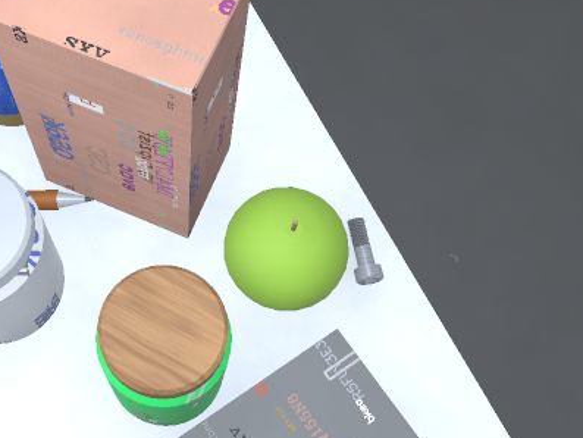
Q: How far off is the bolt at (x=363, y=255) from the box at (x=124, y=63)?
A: 20.3 centimetres
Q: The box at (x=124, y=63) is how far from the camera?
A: 30.2 centimetres
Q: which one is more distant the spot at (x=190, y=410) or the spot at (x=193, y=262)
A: The spot at (x=193, y=262)
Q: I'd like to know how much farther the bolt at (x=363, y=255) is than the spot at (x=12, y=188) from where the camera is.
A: 10.6 centimetres
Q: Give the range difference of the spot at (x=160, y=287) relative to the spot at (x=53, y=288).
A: -6.1 centimetres
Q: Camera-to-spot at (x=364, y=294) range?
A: 46.0 centimetres
